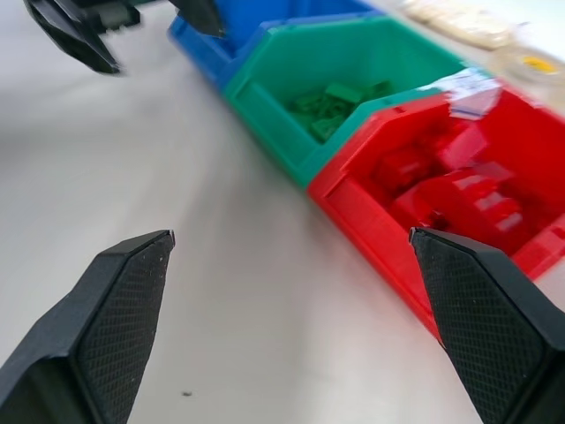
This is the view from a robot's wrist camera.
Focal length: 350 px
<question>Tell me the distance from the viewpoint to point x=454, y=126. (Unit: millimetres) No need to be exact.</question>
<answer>245 mm.</answer>
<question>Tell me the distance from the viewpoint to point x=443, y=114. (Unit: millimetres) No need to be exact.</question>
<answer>249 mm.</answer>
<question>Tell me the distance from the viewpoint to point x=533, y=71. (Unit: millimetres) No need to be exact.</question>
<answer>415 mm.</answer>
